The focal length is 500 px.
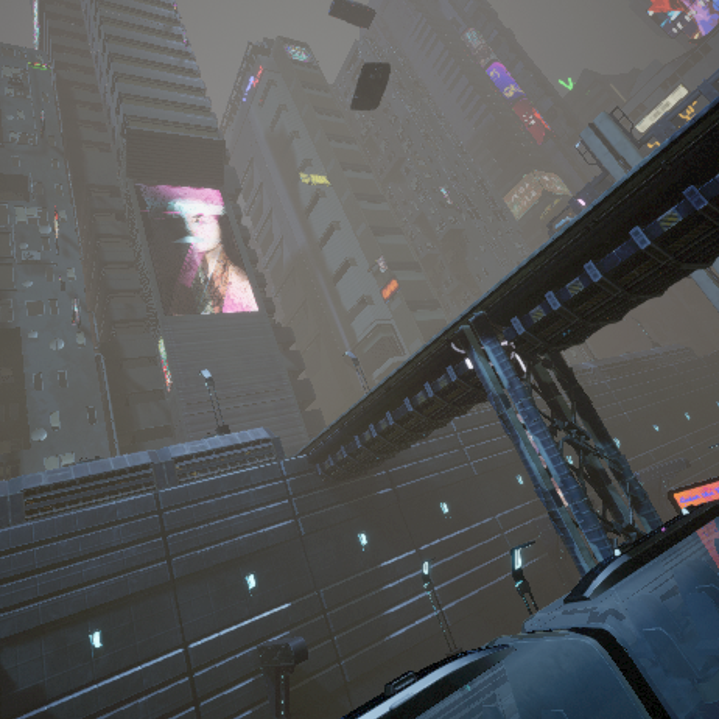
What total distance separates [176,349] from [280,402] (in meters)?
9.07

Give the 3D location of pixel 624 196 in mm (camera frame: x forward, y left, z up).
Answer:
(12514, -6503, 4070)

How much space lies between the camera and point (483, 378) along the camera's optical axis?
16.4 meters

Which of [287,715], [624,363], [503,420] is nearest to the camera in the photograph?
[503,420]

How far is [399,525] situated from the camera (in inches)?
1068

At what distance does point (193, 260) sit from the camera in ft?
207

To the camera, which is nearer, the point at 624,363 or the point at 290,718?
the point at 290,718

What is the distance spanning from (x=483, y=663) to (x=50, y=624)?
17512 millimetres

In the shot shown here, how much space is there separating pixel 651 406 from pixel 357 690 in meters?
34.4

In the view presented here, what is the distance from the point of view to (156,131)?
42641 mm

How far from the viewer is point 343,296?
66191 mm

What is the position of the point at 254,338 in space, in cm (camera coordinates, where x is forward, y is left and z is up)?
(4118, 891, 189)

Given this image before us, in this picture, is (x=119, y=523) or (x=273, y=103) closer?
(x=119, y=523)

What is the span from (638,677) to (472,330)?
11603 millimetres

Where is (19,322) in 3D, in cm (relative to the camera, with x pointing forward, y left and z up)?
(3367, 2431, 266)

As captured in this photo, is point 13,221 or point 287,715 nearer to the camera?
point 287,715

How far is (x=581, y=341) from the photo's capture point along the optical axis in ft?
52.7

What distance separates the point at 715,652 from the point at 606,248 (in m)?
8.51

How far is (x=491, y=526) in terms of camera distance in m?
29.8

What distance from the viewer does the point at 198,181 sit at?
4611cm

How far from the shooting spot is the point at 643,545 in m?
10.2

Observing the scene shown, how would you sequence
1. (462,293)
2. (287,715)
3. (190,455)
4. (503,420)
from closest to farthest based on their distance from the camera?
(503,420) < (287,715) < (190,455) < (462,293)

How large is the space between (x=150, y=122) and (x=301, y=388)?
28242 mm
